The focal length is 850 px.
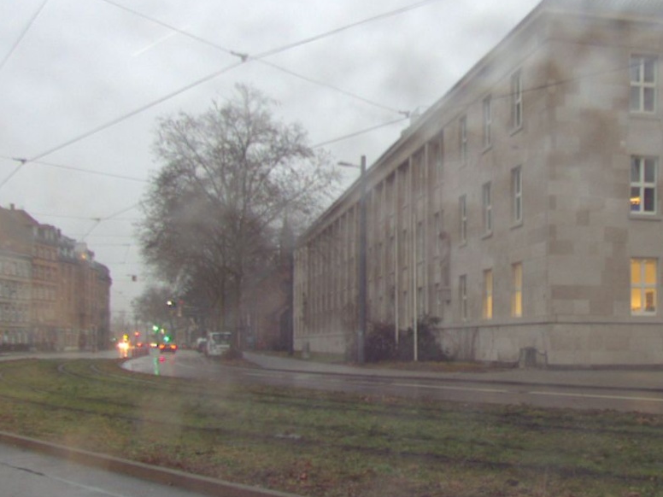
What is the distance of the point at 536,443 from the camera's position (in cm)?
1073

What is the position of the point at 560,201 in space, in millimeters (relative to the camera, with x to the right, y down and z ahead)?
(7882, -1590, 28911)

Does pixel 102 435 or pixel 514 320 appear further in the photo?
pixel 514 320

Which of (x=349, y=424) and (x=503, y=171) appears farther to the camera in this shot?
(x=503, y=171)

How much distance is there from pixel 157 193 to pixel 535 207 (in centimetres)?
3603

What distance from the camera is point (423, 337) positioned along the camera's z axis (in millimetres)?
36919

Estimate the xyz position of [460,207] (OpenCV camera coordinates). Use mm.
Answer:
(5922, -1801, 38850)

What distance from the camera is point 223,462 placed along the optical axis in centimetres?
917

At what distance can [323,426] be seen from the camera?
13.2m

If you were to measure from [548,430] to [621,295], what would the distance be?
1820 cm

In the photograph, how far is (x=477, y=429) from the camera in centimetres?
1269

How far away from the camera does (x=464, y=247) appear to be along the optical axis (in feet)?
124

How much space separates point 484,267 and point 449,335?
5.36m

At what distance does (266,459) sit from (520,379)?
16924 millimetres

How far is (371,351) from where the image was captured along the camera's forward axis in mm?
38161

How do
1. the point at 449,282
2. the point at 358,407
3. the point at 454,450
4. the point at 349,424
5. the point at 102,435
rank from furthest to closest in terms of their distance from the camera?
the point at 449,282 → the point at 358,407 → the point at 349,424 → the point at 102,435 → the point at 454,450

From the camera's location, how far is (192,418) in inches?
597

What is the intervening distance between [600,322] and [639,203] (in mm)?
4454

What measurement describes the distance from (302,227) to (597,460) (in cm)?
4307

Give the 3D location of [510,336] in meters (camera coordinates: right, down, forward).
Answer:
(6.83, 3.25, 31.82)

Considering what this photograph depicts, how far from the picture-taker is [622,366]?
93.7 feet

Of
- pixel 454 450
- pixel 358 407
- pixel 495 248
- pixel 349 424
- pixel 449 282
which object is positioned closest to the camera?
pixel 454 450

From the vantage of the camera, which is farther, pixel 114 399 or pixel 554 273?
pixel 554 273
